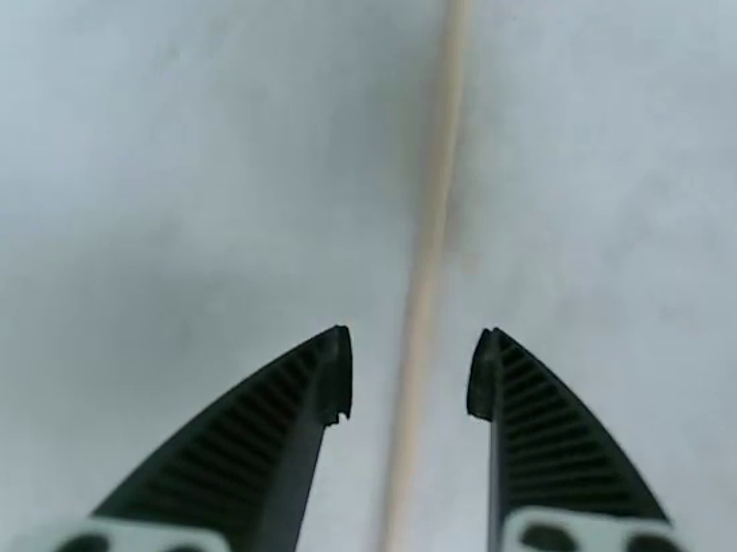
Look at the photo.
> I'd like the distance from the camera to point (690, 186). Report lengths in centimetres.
16.6 centimetres
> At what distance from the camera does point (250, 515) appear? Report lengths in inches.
3.4 inches
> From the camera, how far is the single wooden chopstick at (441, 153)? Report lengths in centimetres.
16.4 centimetres
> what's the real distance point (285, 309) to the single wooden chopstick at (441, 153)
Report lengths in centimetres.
6.1 centimetres
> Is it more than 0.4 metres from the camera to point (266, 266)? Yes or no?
no
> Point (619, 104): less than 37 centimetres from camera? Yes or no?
yes
